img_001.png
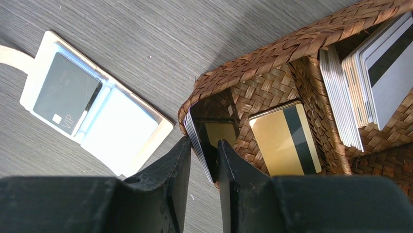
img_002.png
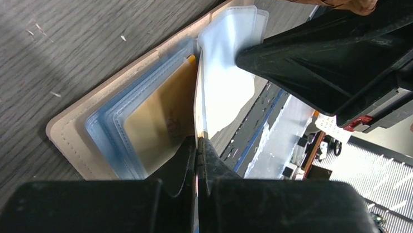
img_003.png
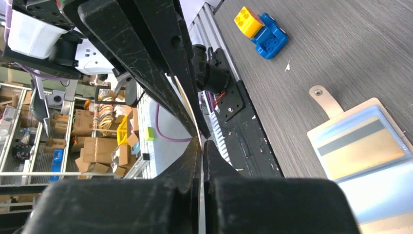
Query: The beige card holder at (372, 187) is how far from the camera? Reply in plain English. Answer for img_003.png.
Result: I'd estimate 10.1 inches.
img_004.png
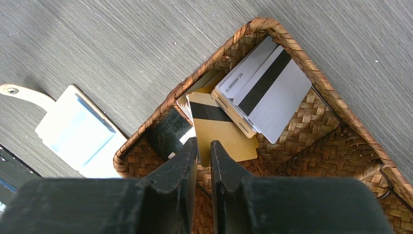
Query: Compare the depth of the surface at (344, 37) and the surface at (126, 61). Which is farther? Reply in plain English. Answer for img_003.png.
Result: The surface at (344, 37) is the more distant one.
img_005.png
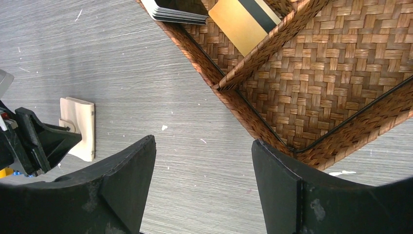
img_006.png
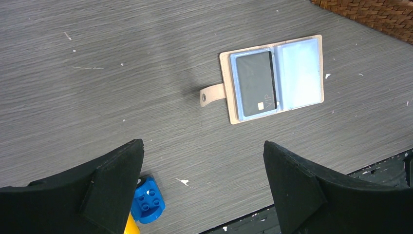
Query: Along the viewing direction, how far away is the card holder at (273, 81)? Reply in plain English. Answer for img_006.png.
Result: It's about 12.1 inches away.
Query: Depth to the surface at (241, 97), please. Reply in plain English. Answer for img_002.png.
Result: Its depth is about 8.3 inches.
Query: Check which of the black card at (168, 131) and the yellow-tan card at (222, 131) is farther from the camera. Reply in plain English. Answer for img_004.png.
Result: The black card, by depth.
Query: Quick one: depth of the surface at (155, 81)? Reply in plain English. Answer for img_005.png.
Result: I'd say 12.2 inches.
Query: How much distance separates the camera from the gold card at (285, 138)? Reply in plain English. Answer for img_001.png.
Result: Its depth is about 8.5 inches.
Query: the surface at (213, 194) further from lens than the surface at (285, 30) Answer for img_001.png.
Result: Yes.
